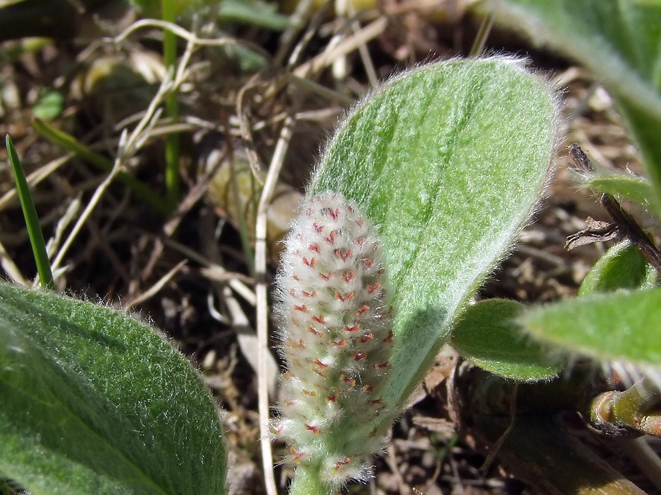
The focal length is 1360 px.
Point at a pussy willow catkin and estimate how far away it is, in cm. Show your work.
Position in the image: (334, 338)
Endpoints: (331, 193), (336, 481)
Size in the image = √((336 − 331)² + (481 − 193)²) = 288 px
Real size ≈ 2.4 cm
Distance from the camera = focal length × real size / size in the image = 1360 × 2.4 / 288 = 11.3 cm
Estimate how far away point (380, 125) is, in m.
0.128
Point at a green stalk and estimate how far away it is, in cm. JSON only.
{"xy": [173, 94], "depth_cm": 16.1}
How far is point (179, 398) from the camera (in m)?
0.120
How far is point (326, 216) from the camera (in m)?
0.112
